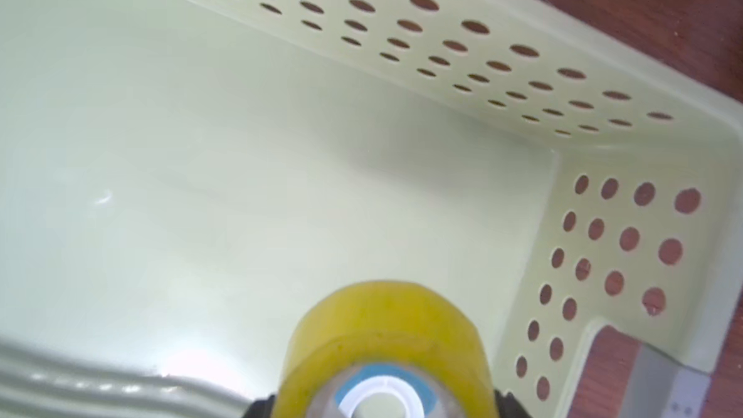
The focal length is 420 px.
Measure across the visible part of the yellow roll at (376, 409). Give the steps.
Physical size ≈ 4.5 cm
Edges: (273, 409), (496, 409)
Apparent size = 496 − 273 = 223 px
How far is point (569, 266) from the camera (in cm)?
16.9
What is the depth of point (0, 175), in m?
0.163
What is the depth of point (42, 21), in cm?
16.3
